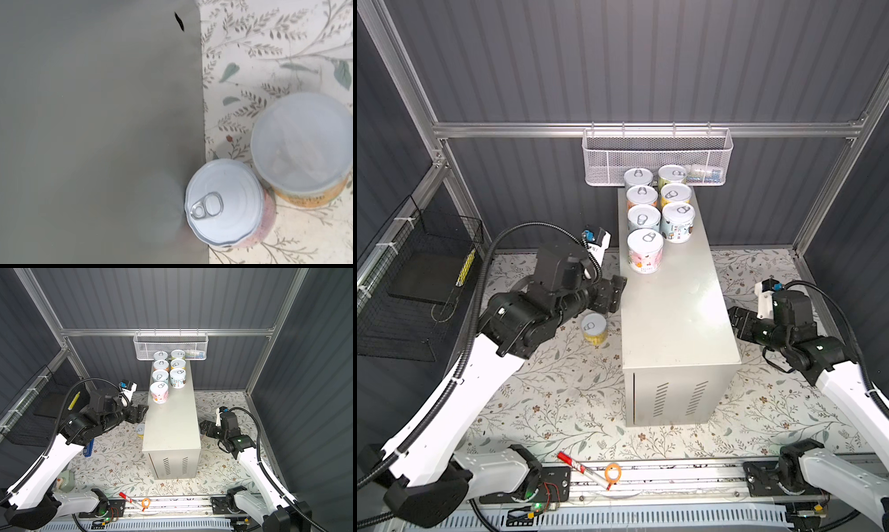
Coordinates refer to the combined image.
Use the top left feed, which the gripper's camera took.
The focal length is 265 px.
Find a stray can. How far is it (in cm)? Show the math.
Position in the image: (226, 201)
Opposite edges: (184, 203), (265, 202)
Span in the image = √((265 − 184)² + (203 − 202)²) = 81 px
Actual span ≈ 7.5 cm
Distance from the camera = focal length × actual span / span in the image = 265 × 7.5 / 81 = 24.5 cm
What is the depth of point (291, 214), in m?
0.266
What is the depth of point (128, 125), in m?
0.199
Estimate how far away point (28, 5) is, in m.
0.135
